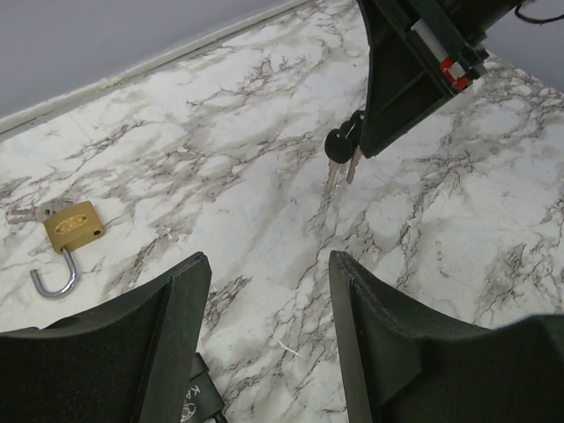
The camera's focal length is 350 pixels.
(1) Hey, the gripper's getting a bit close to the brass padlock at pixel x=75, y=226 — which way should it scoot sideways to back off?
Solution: right
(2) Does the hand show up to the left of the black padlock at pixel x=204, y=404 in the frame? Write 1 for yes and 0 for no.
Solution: 0
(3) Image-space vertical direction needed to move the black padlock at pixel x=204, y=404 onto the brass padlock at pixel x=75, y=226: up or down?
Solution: up
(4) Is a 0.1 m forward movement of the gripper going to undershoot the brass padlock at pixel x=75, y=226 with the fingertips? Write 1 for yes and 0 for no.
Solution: 1
